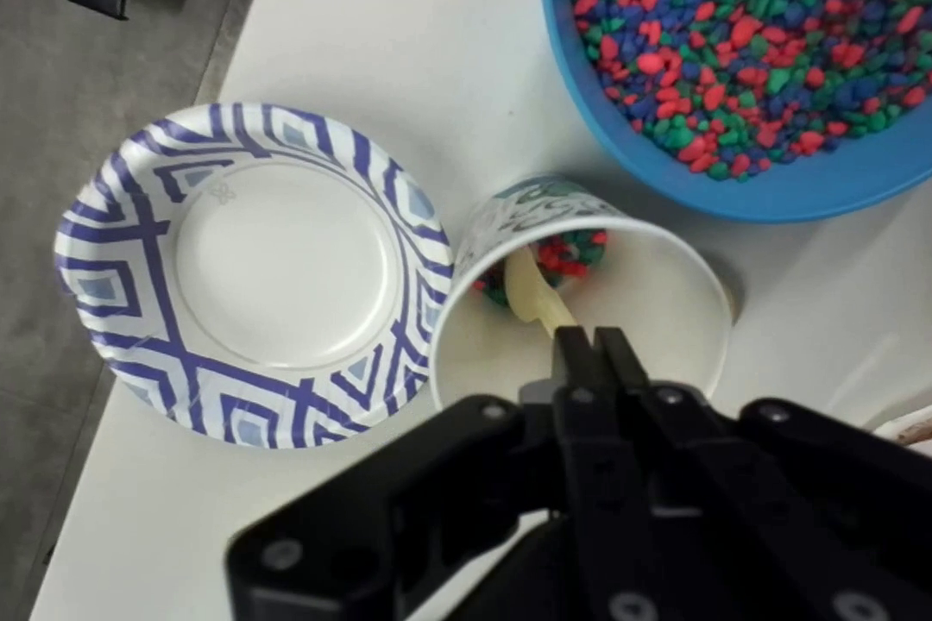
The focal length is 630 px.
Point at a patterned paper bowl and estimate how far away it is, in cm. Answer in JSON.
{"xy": [255, 261], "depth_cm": 28.3}
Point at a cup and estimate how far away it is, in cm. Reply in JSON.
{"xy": [651, 291], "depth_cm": 24.1}
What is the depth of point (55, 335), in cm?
125.1
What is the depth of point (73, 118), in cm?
107.9
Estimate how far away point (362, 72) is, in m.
0.261
